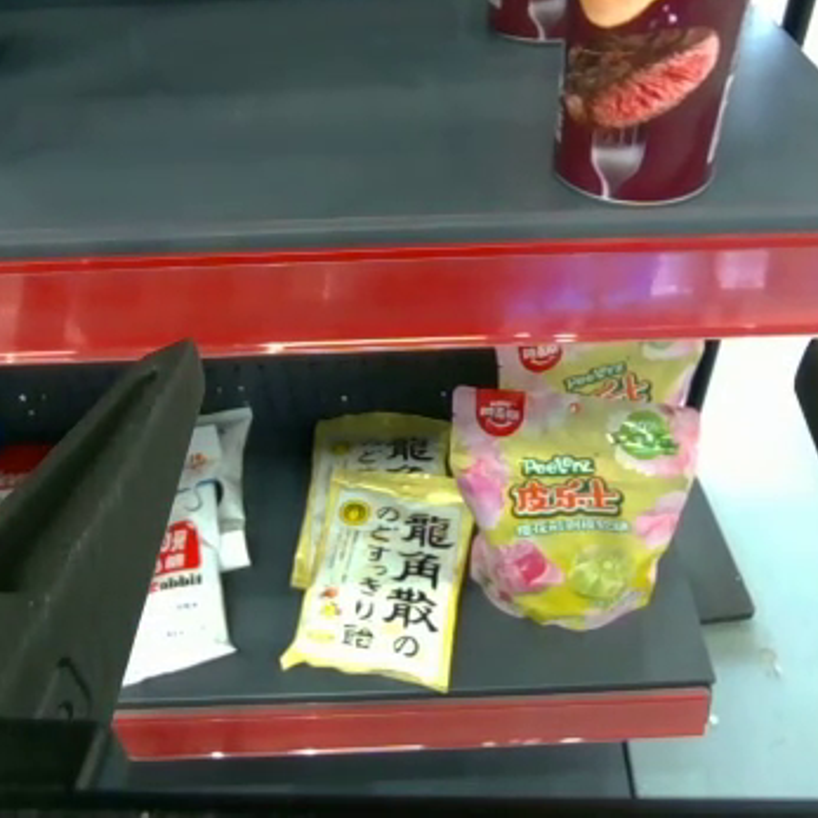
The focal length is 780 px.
How much is the width of the yellow packet at (378, 618), in centimeters? Leave out the unit.
11.9
I need to know which of the maroon can at (656, 17) and the yellow packet at (378, 618) is farther from the camera.
yellow packet
How long is the yellow packet at (378, 618) in reality, in centimeters? Leave out the unit.
17.5
Kindly provide the distance between the yellow packet at (378, 618) and the maroon can at (656, 17). Give it in centimeters. Leave out the unit.
48.9
